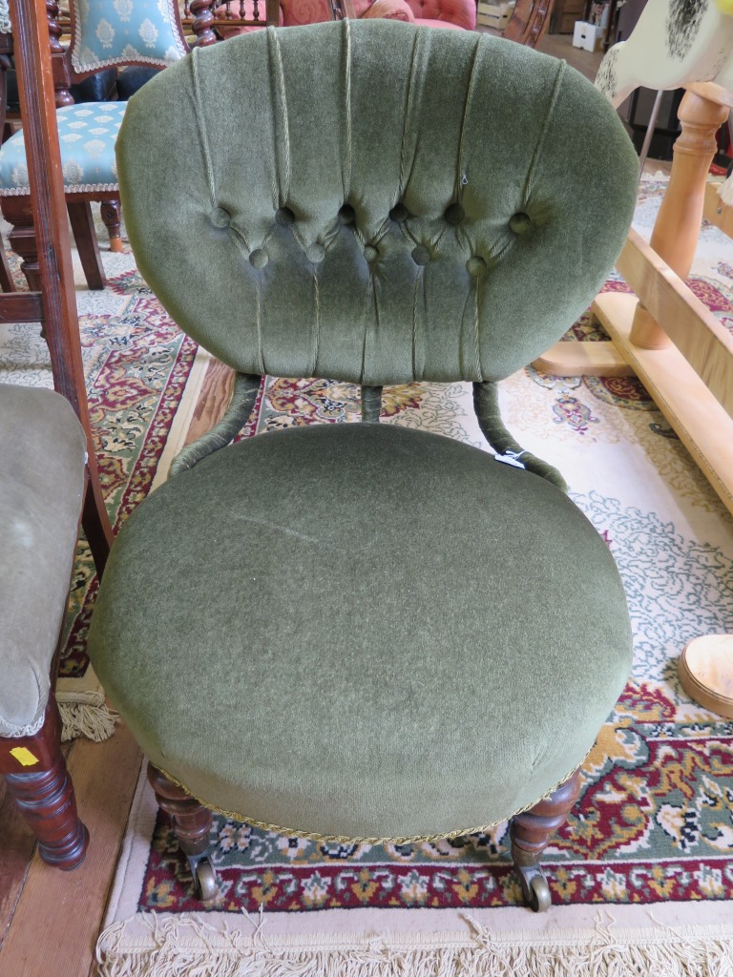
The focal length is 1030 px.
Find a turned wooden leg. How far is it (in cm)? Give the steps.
Location: (538, 840)
Edge pixels: (525, 898), (576, 770)
Size in pixels = sqrt((576 - 525)**2 + (898 - 770)**2) = 138 px
Real size ~ 14.4 cm
Depth = focal length * real size / size in pixels = 1030 * 14.4 / 138 = 107.5 cm
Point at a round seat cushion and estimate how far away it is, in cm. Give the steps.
Location: (363, 632)
Edge pixels: (96, 615), (628, 651)
Size in pixels = sqrt((628 - 96)**2 + (651 - 615)**2) = 533 px
Real size ~ 48.7 cm
Depth = focal length * real size / size in pixels = 1030 * 48.7 / 533 = 94.1 cm
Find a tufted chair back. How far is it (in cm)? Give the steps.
Location: (375, 200)
Edge pixels: (121, 189), (629, 208)
Size in pixels = sqrt((629 - 121)**2 + (208 - 189)**2) = 508 px
Real size ~ 53.5 cm
Depth = focal length * real size / size in pixels = 1030 * 53.5 / 508 = 108.5 cm
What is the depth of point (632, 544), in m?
1.610
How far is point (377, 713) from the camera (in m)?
0.882
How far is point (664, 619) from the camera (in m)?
1.475
